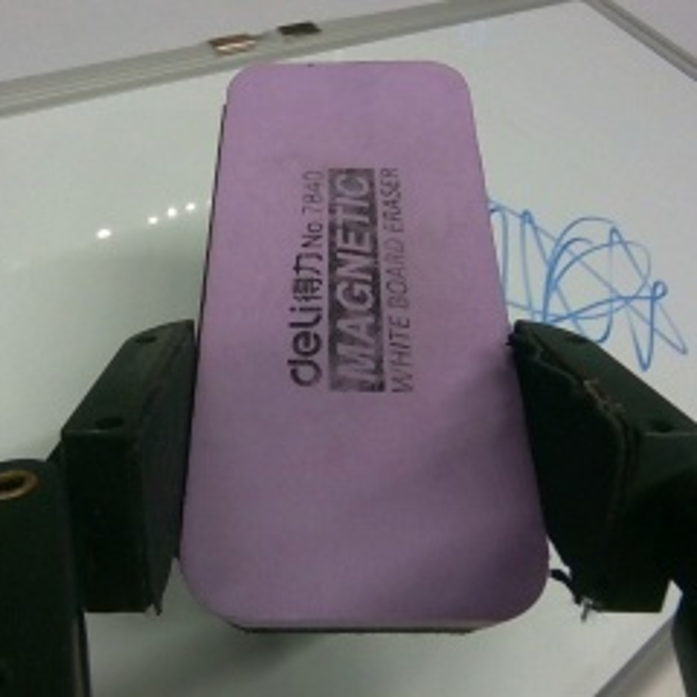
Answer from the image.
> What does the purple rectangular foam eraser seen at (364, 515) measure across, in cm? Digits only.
4.7
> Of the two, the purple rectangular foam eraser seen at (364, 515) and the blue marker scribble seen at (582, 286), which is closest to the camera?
purple rectangular foam eraser
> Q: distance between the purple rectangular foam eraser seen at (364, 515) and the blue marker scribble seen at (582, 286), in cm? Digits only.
16.3
